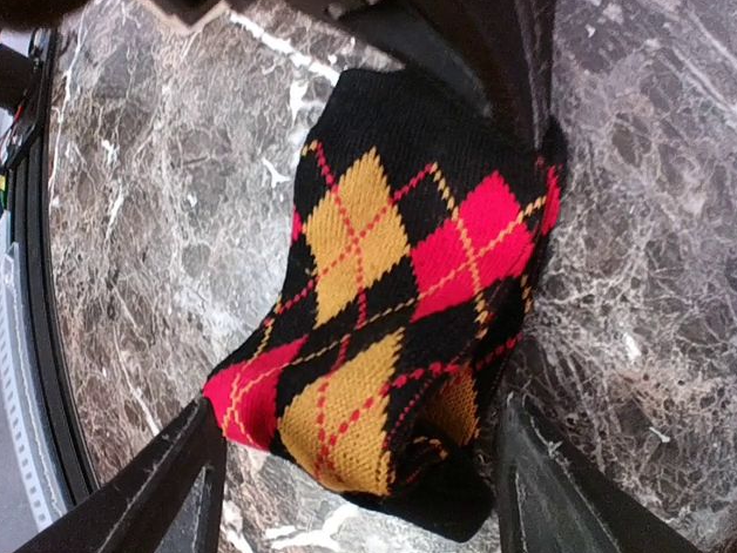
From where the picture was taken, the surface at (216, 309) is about six inches away.
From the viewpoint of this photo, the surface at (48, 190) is nine inches away.
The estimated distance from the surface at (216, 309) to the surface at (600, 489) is six inches.
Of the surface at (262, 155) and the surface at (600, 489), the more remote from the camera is the surface at (262, 155).
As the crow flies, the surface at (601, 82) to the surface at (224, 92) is seven inches.
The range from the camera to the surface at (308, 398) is three inches.
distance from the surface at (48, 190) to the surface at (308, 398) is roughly twelve inches
